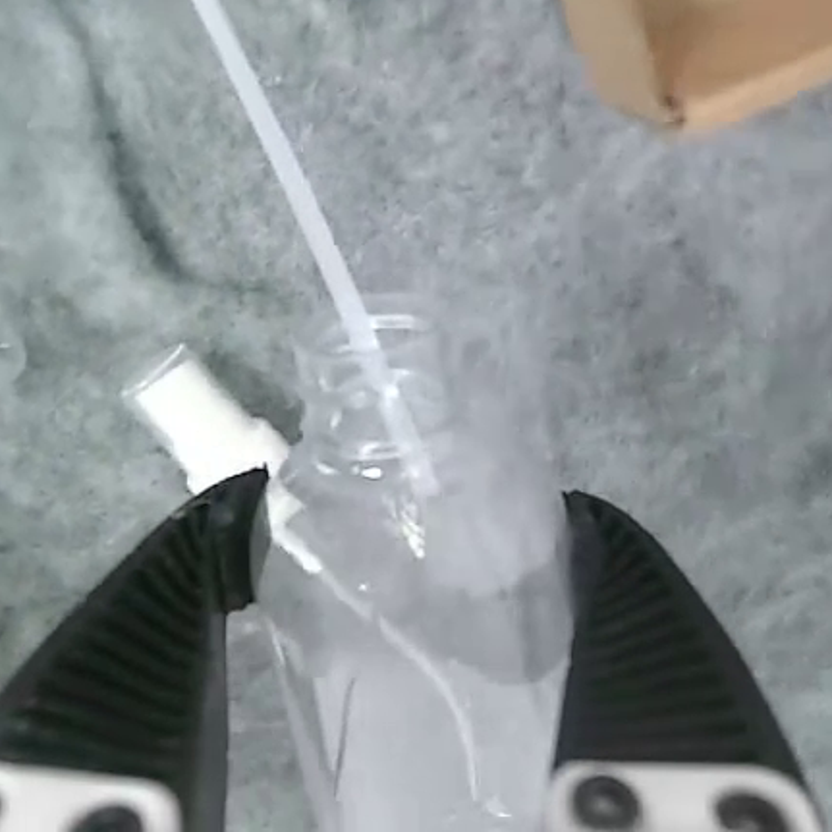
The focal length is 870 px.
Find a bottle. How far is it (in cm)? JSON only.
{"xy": [416, 609], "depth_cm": 12.4}
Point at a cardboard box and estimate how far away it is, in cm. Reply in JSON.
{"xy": [711, 12], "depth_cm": 16.4}
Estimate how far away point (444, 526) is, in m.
0.123
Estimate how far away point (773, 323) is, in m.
0.196
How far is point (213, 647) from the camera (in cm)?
10.1
